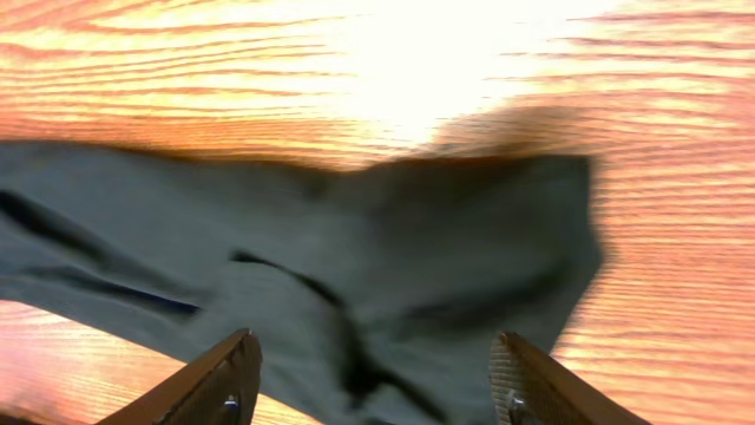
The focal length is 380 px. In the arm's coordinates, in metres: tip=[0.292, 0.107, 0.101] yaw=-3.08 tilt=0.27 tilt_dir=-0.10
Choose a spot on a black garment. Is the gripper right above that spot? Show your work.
Black garment: pixel (375, 266)
Spot straight below the gripper: (430, 204)
Offset right in the image ≈ -0.027 m
Offset up in the image ≈ -0.038 m
Image right, in the arm's axes = (cos(yaw), sin(yaw)) = (cos(-3.08), sin(-3.08)) = (-0.998, -0.062)
Image up, in the arm's axes = (-sin(yaw), cos(yaw)) = (0.062, -0.998)
Move = offset right * image right + offset up * image up = -0.027 * (-0.998, -0.062) + (-0.038) * (0.062, -0.998) = (0.025, 0.040) m
Goal = tip + move = (0.292, 0.107) + (0.025, 0.040) = (0.317, 0.147) m
Length of the move = sqrt(0.025^2 + 0.040^2) = 0.047 m
Lined up (within 0.02 m)? 0.047 >= 0.02, so no
